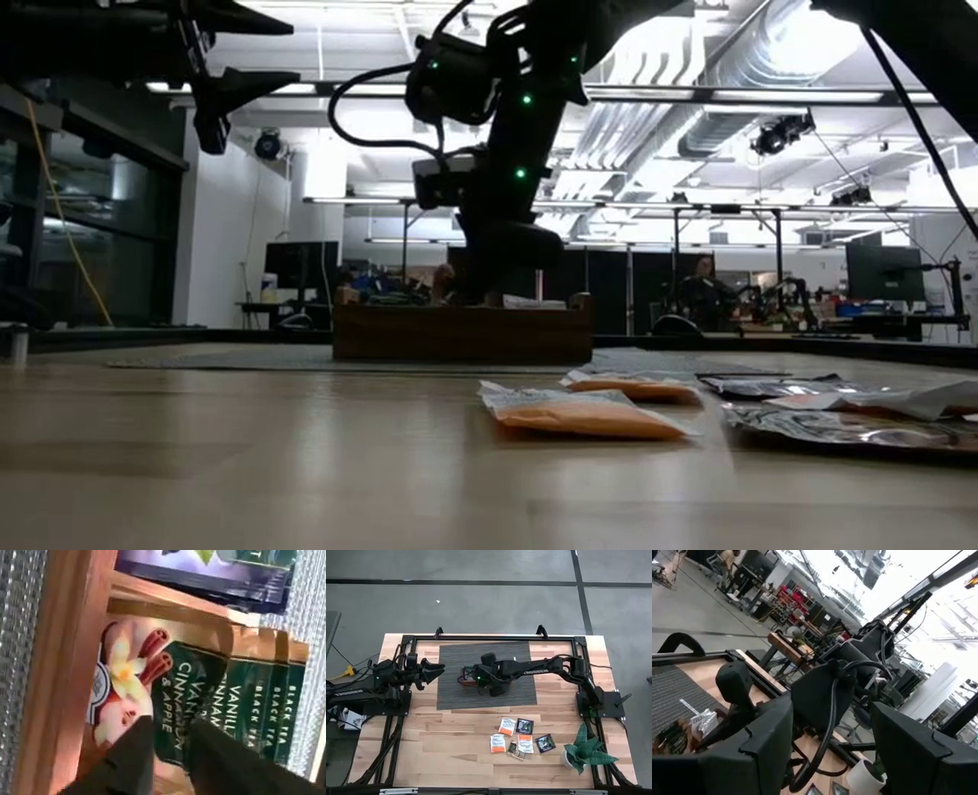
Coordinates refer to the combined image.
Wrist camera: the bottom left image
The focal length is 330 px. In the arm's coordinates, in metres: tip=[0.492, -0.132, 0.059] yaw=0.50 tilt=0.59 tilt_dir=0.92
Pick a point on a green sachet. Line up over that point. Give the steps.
Green sachet: pixel (193, 696)
Going straight down, the gripper lands at: (139, 713)
Gap right in the picture ≈ 0.017 m
Gap up in the picture ≈ 0.007 m
Picture right, in the arm's axes = (cos(yaw), sin(yaw)) = (cos(0.50), sin(0.50)) = (0.878, 0.479)
Picture up, in the arm's axes = (-sin(yaw), cos(yaw)) = (-0.479, 0.878)
Move = gap right × picture right + gap up × picture up = 0.017 × (0.878, 0.479) + 0.007 × (-0.479, 0.878) = (0.012, 0.014) m
Target = tip + move = (0.492, -0.132) + (0.012, 0.014) = (0.504, -0.118) m
Length of the move = √(0.012² + 0.014²) = 0.018 m
Lined up before the move (within 0.02 m)? 0.018 < 0.02, so yes
